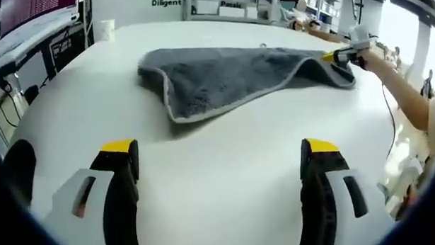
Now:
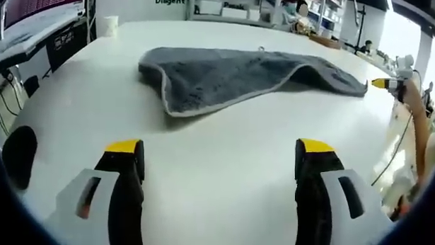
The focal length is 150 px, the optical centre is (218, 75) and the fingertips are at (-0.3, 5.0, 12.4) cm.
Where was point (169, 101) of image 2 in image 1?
[173, 106]
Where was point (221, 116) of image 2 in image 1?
[228, 118]
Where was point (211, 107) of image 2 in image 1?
[218, 109]
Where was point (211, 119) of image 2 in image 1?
[218, 122]
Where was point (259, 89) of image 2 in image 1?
[266, 87]
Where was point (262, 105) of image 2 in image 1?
[268, 104]
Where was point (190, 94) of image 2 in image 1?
[195, 97]
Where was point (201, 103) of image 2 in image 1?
[208, 106]
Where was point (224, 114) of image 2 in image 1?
[231, 116]
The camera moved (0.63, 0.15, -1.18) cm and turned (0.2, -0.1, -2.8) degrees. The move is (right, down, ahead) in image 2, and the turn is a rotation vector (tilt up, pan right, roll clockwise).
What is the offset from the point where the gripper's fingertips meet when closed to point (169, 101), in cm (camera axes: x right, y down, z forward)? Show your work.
Same point in image 1: (173, 106)
Lens distortion: small
Corrected for the turn = (173, 106) rotated by (-0.2, 0.1, 2.8) degrees = (172, 104)
Parallax in x = 172 - 169 = 3 px, too small to triangulate
Estimated depth: about 19.4 cm
Right of the camera: about -6.7 cm
Down from the camera: about 3.6 cm
From the fingertips = (right, down, depth) - fingertips = (-6.7, 3.6, 19.4) - (-0.3, 5.0, 12.4) = (-6.4, -1.4, 7.0) cm
Is that point where the fingertips would close? no
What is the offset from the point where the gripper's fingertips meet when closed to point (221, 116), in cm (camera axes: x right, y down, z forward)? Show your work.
Same point in image 1: (228, 118)
Lens distortion: small
Corrected for the turn = (228, 118) rotated by (-0.2, 0.1, 2.8) degrees = (226, 119)
Parallax in x = 226 - 221 = 5 px, too small to triangulate
Estimated depth: about 20.0 cm
Right of the camera = (x - centre x) * depth / focal length = (221 - 218) * 20.0 / 150 = 0.4 cm
Down from the camera = (y - centre y) * depth / focal length = (116 - 75) * 20.0 / 150 = 5.5 cm
From the fingertips = (right, down, depth) - fingertips = (0.4, 5.5, 20.0) - (-0.3, 5.0, 12.4) = (0.7, 0.5, 7.6) cm
Is that point where the fingertips would close? no
